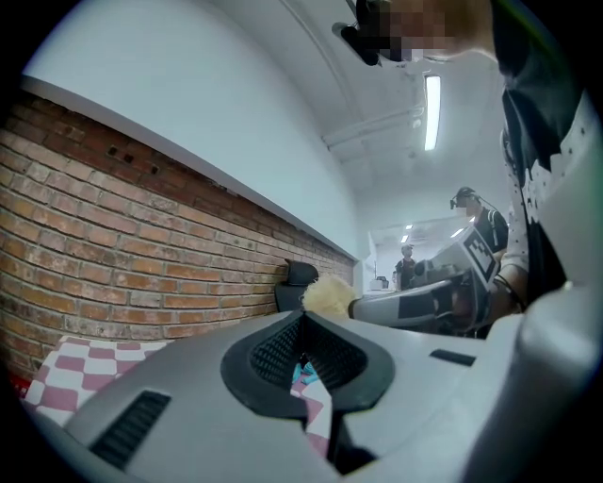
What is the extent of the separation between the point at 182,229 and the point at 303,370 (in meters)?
0.664

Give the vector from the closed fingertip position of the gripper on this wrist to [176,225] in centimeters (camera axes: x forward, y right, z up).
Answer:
(34.7, -50.0, 11.3)

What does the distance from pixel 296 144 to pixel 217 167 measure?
84.0 cm

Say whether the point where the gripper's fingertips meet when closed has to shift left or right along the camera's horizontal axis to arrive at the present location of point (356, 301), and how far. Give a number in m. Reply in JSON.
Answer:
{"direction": "right", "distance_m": 0.046}

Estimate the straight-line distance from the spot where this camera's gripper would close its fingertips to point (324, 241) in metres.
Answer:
1.406

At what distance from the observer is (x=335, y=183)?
6.318 feet

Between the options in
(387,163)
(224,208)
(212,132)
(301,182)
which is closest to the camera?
(212,132)

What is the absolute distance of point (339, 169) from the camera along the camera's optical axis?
90.29 inches

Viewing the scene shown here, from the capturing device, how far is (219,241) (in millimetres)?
614

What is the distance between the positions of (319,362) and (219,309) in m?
0.658

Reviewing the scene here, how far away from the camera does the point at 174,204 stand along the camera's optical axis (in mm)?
451

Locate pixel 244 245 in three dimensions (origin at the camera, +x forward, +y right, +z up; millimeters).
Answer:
(736, -304, -26)

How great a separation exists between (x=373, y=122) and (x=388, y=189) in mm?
1871

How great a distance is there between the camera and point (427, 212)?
233.8 cm

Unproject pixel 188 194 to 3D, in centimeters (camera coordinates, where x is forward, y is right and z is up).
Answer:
(50.3, -48.1, 19.9)

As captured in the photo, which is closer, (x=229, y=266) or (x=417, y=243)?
(x=229, y=266)

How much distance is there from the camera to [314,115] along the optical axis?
5.279ft

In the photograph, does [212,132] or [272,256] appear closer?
[212,132]

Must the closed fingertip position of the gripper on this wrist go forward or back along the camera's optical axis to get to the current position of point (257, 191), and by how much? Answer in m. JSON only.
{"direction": "forward", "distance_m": 0.562}

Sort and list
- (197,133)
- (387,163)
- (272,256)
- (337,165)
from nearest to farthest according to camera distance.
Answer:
(197,133), (272,256), (337,165), (387,163)

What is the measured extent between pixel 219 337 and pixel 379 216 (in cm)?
336.1

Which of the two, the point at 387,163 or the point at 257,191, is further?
the point at 387,163

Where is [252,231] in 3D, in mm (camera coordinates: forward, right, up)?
(789, -279, 54)

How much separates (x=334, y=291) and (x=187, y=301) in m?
0.612

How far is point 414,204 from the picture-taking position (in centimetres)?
250.6

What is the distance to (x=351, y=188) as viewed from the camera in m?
3.044

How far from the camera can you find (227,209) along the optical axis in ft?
2.188
